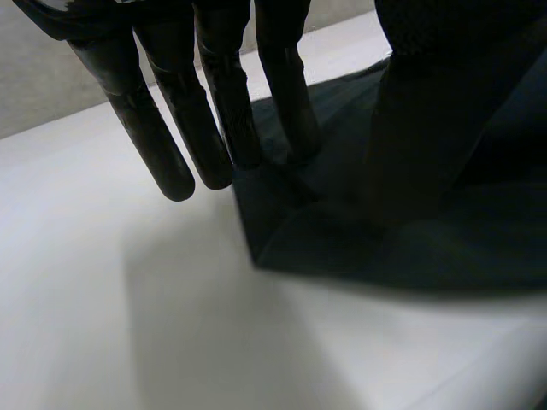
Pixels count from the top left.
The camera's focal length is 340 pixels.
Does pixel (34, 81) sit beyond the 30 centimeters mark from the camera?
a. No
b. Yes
b. Yes

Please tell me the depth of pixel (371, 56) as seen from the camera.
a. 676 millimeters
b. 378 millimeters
b. 378 millimeters

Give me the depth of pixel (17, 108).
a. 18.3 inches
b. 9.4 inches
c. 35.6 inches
a. 18.3 inches

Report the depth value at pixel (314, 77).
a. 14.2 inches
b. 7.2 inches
a. 14.2 inches

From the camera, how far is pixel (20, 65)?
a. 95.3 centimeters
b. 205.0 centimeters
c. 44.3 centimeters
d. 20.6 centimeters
c. 44.3 centimeters

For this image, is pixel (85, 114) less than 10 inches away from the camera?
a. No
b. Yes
a. No

